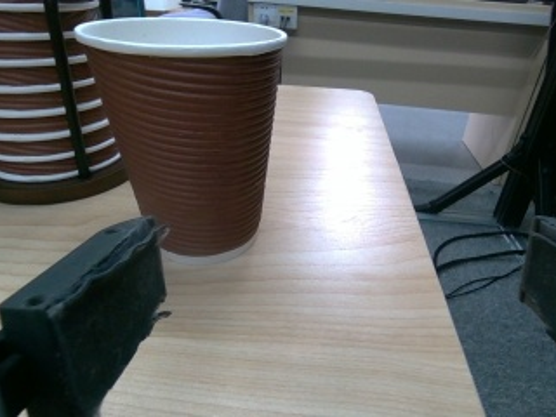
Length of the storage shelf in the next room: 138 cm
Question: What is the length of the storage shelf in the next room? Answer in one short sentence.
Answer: The storage shelf in the next room is 138 cm long.

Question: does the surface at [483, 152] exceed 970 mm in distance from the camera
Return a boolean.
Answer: True

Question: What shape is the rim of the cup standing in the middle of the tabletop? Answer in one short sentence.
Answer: The rim of the cup is round.

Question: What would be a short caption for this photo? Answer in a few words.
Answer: Ribbed paper cup on a desk

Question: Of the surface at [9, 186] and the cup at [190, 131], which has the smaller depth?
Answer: cup at [190, 131]

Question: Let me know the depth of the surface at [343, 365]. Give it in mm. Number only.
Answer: 148

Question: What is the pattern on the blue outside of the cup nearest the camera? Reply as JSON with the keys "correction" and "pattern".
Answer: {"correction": "The outside of the cup is brown, not blue.", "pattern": "horizontal ridges"}

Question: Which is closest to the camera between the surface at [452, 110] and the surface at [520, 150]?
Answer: surface at [520, 150]

